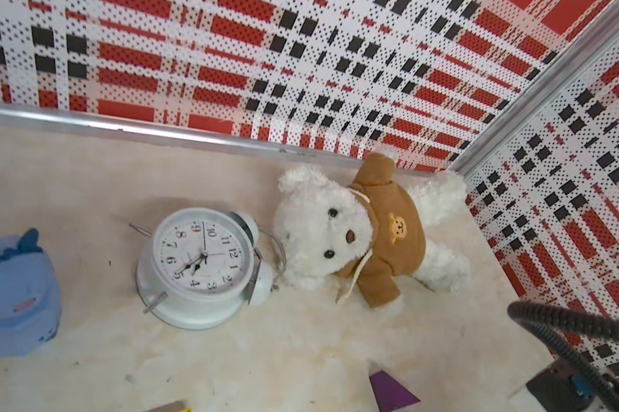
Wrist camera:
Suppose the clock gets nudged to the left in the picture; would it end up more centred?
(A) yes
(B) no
(B)
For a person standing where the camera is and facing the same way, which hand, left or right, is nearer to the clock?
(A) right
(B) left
(B)
